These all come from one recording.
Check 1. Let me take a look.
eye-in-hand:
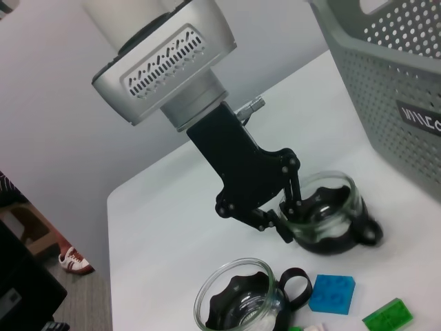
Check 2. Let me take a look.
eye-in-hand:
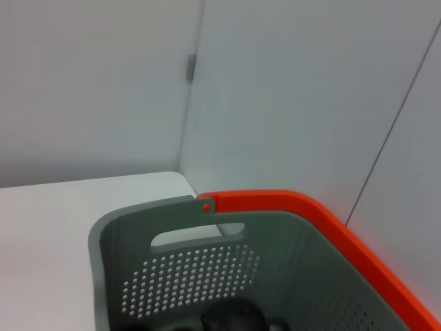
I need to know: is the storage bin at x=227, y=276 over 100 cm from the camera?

no

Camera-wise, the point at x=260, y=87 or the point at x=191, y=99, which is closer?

point at x=260, y=87

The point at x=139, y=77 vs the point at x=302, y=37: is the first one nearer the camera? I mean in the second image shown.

no

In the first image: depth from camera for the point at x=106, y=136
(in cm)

80.5

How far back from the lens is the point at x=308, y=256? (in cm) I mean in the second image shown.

49.5

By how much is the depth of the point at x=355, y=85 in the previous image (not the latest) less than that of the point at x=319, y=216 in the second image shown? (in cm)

7.9

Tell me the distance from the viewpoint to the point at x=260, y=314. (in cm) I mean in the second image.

50.6

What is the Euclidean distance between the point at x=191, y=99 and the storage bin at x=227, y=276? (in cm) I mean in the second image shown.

37.1

